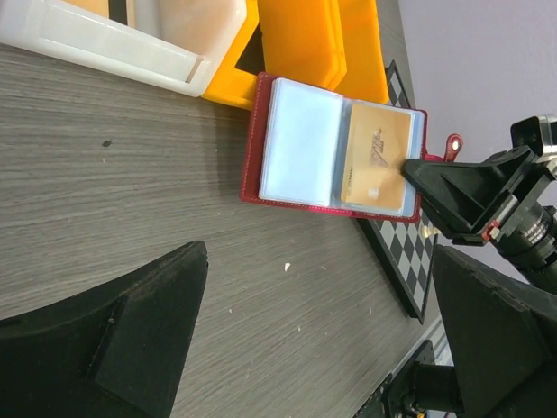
In this gripper-camera view, which is closer to the fingertips: the tan credit card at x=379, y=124 or the yellow bin at x=315, y=19?
Answer: The tan credit card.
Which direction on screen, down or up, brings the red cover at x=260, y=113 to the yellow bin at x=315, y=19?
Answer: Up.
Compared with the red cover at x=260, y=113, which side is the tan credit card on in the image, left or right?
Answer: Right.
If the gripper were moved 100mm forward, would its fingertips pass beyond the red cover at x=260, y=113? Reply YES or NO.
Answer: NO.
